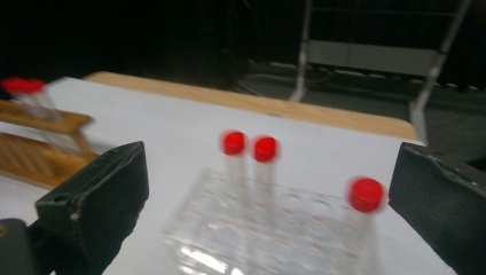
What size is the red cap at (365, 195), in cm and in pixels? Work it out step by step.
True size ≈ 2.2 cm
Edges: (360, 211), (371, 178)
Size in the image = √((371 - 360)² + (211 - 178)²) = 35 px
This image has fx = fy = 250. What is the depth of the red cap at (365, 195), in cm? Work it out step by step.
Depth = focal length × true size / size in the image = 250 × 2.2 / 35 = 15.7 cm
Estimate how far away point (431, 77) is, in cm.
139.3
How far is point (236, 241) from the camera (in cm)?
19.1
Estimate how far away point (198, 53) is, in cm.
158.3
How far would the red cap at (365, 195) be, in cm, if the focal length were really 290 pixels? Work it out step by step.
Depth = focal length × true size / size in the image = 290 × 2.2 / 35 = 18.2 cm
